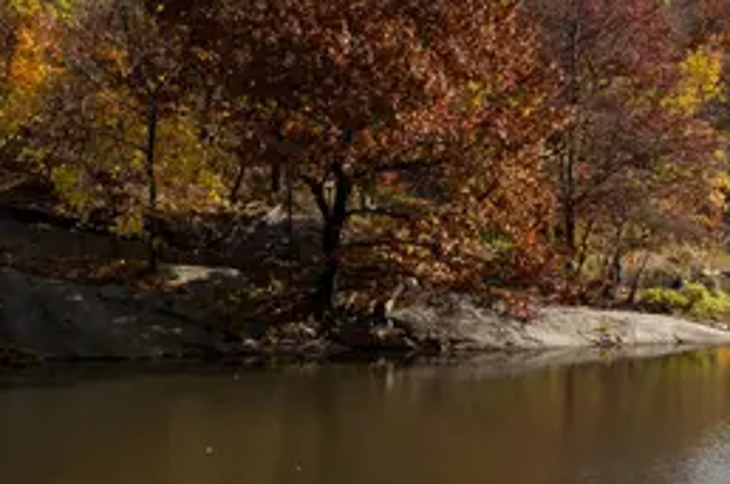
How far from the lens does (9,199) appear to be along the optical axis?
26.0 m

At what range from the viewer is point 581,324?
25.6m

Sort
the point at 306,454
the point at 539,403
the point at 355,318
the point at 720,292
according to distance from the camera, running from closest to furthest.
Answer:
the point at 306,454 → the point at 539,403 → the point at 355,318 → the point at 720,292

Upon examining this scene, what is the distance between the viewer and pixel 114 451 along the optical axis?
55.5 feet

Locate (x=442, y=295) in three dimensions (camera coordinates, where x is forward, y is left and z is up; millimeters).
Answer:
(24947, -1237, -852)

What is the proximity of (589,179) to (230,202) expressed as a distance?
661 centimetres

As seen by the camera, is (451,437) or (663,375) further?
(663,375)

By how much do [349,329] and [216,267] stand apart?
256 centimetres

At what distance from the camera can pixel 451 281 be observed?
23931 millimetres

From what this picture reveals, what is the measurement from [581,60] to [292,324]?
7924mm

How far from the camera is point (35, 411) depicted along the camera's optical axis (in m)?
18.9

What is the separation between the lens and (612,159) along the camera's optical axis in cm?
2761

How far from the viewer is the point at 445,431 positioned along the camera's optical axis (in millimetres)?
18270

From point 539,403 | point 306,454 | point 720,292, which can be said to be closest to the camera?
point 306,454

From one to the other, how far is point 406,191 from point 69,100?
567 cm

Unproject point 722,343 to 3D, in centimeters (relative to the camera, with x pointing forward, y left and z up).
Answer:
(2636, -596, -168)

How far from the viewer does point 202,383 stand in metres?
21.1

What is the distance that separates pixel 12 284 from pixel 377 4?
22.7 ft

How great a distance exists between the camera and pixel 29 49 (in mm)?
26468

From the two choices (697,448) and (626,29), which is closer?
(697,448)

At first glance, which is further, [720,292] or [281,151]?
[720,292]

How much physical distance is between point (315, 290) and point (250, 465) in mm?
8431

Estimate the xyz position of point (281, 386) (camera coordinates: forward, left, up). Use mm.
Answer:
(21180, 1145, -1962)
